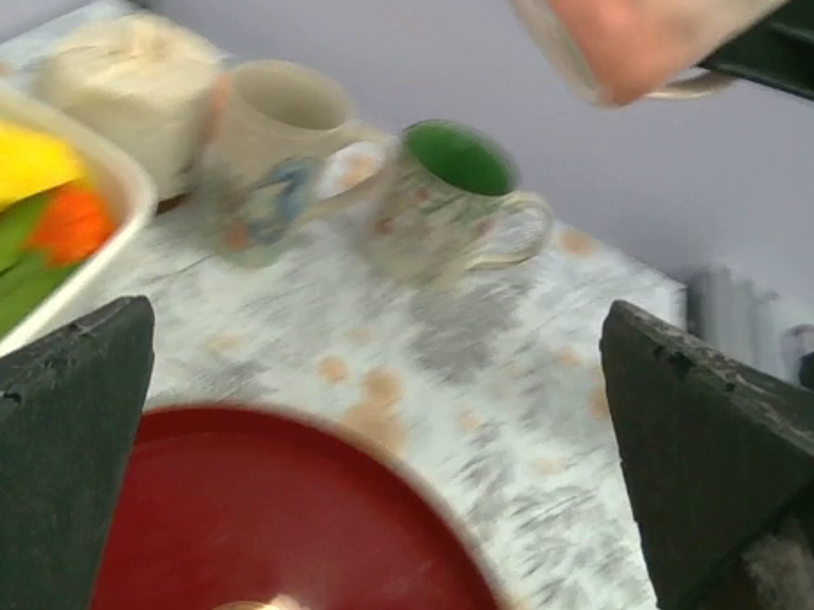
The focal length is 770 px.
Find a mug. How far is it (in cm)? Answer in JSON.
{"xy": [448, 194], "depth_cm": 58.7}
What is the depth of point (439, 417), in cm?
55.5
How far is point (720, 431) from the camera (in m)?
0.095
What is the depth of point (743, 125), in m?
0.771
